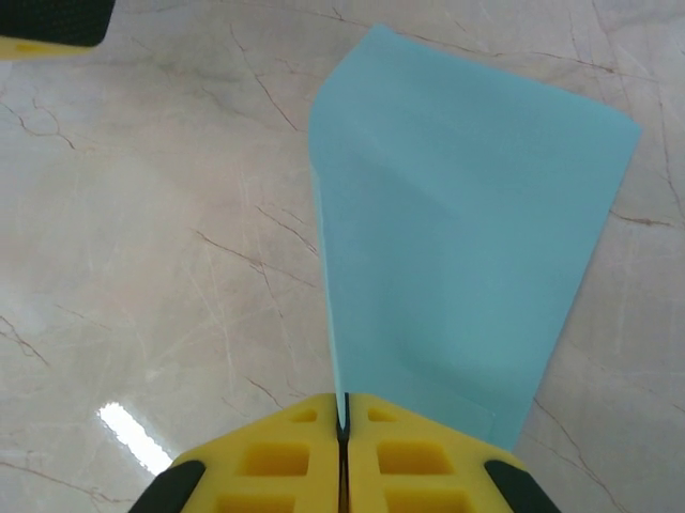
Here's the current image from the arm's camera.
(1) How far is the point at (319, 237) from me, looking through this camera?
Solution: 13.4 cm
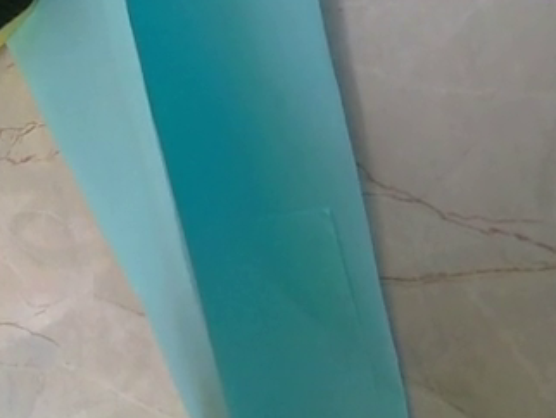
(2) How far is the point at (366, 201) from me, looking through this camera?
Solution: 9.6 cm
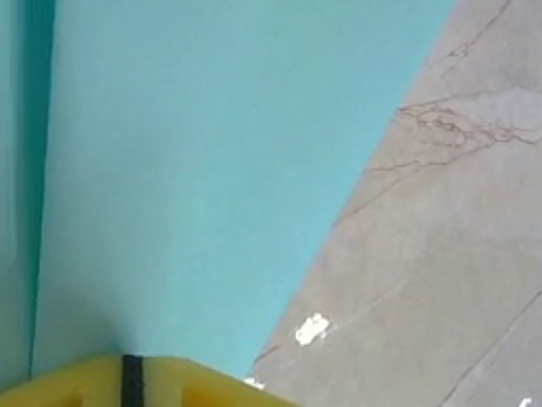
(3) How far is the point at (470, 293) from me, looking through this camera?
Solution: 16.4 cm
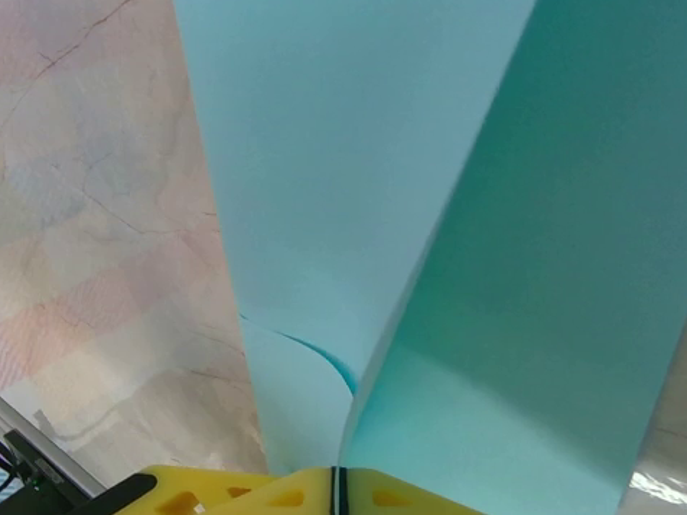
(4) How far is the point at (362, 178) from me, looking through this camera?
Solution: 10.0 cm
